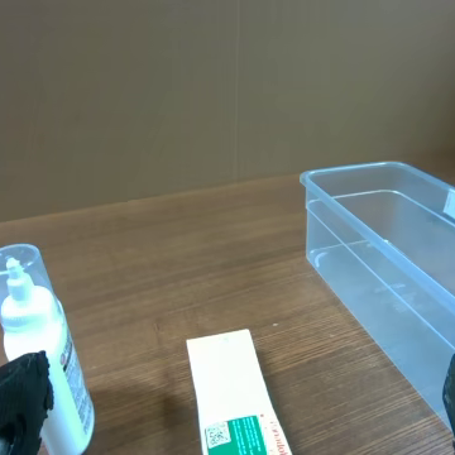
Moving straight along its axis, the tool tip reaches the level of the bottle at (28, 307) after 10 cm.
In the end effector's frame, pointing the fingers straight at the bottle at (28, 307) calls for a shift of 12 cm to the left and 6 cm down.
